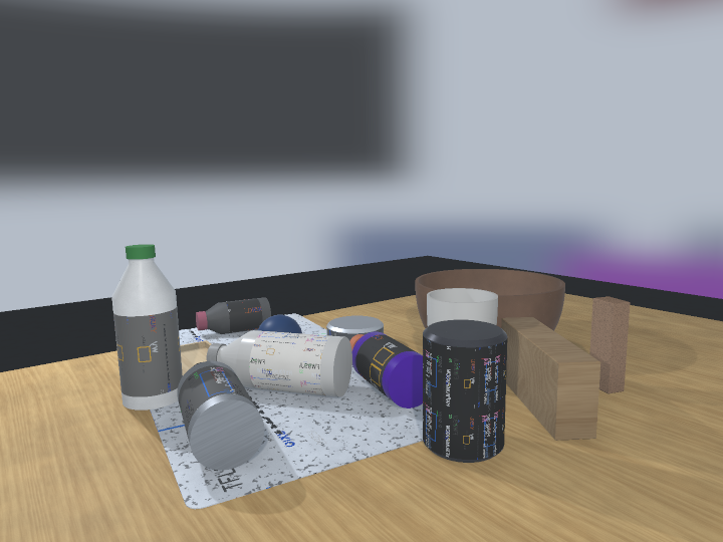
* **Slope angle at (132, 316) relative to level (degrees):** 90 deg
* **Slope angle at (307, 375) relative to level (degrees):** 88 deg
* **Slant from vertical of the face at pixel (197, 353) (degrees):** 89 deg
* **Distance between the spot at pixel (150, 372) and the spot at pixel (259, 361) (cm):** 11.7 centimeters
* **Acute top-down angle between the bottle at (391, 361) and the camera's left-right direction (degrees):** 66 deg
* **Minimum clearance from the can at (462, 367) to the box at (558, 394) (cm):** 5.0 centimeters
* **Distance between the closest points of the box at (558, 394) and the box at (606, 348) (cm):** 5.6 centimeters
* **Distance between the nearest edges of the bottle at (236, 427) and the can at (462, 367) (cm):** 14.3 centimeters
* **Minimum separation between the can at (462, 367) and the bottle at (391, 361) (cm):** 5.2 centimeters
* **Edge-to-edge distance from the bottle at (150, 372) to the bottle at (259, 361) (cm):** 3.0 centimeters
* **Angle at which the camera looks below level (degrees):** 10 deg
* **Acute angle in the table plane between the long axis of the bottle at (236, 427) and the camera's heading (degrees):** 24 deg
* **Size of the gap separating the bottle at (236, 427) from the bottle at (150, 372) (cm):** 1.9 centimeters
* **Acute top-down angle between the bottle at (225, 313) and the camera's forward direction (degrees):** 64 deg
